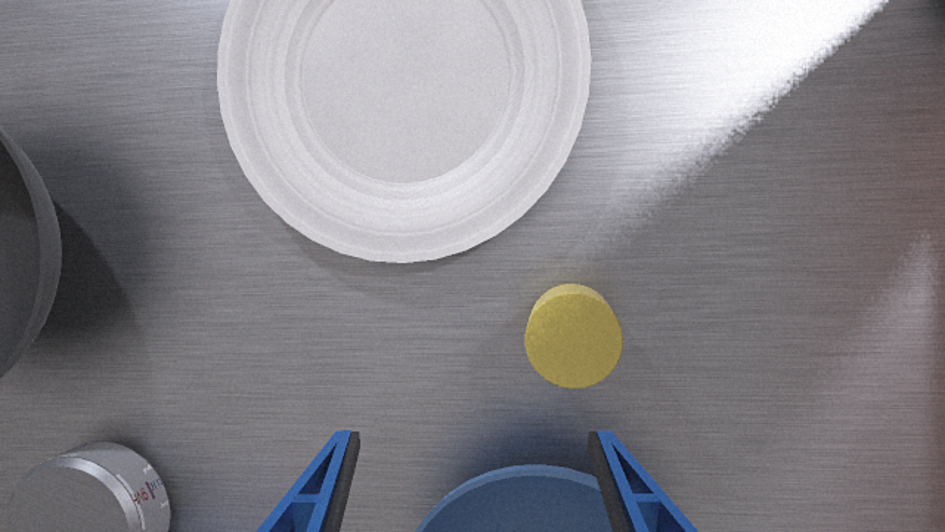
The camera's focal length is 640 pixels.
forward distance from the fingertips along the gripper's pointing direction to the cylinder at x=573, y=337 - 147 millimeters.
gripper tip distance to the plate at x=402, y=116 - 241 millimeters.
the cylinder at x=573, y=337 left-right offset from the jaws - 50 millimeters right.
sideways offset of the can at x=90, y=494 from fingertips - 211 millimeters left.
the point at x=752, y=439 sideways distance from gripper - 151 millimeters right.
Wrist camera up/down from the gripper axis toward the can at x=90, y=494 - Down.
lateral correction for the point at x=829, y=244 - Right.
